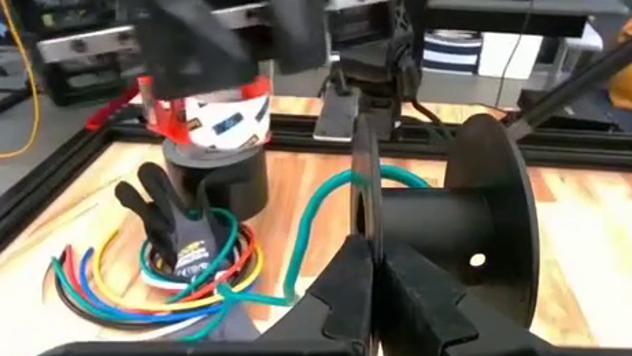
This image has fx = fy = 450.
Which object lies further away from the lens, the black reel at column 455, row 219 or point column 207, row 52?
Point column 207, row 52.

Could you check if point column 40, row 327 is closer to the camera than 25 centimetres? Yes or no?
No.

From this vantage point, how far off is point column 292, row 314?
6.7 centimetres.

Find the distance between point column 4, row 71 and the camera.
303.2 centimetres.

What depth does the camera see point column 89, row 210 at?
48.1 centimetres.

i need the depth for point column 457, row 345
5.7 centimetres.

